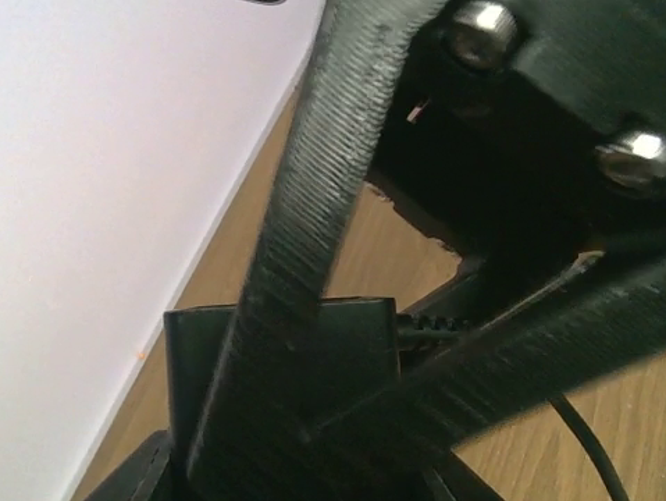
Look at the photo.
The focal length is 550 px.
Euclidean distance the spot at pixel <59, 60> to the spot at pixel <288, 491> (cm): 49.5
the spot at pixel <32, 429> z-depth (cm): 46.3
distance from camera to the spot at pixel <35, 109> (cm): 44.3
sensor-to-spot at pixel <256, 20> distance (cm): 64.1
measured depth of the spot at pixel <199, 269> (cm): 55.6
